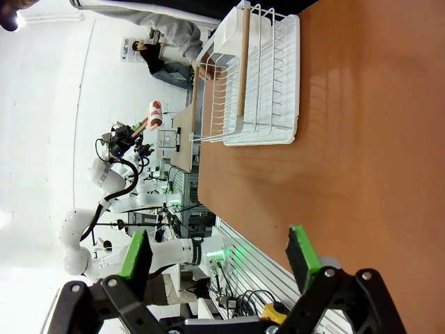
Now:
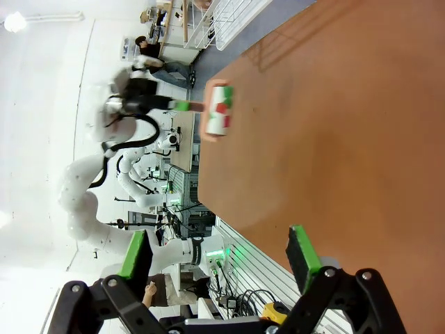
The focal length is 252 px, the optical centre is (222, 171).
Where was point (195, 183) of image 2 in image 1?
[195, 183]
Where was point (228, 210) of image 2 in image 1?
[228, 211]
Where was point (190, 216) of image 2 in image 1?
[190, 216]
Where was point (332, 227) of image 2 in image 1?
[333, 228]
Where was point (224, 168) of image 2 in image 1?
[225, 168]
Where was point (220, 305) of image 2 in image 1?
[220, 305]
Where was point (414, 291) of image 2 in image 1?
[415, 291]
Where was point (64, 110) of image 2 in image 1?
[64, 110]
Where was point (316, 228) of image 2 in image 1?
[317, 228]
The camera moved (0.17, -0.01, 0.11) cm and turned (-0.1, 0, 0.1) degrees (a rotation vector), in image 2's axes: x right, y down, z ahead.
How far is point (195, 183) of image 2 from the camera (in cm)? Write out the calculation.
Same point in image 1: (195, 183)
Lens distortion: small
Without the rotation = (195, 183) rotated by (0.1, 0, -0.1) degrees = (195, 183)
Shift in x = 195 − 195 = 0 px, too small to triangulate
Depth ≈ 209.9 cm
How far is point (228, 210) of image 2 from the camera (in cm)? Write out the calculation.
Same point in image 1: (228, 211)
Lens distortion: small
Without the rotation = (228, 211) rotated by (0.1, 0, -0.1) degrees = (228, 211)
Shift in y = 211 − 210 = 1 px, too small to triangulate
Depth ≈ 89.8 cm
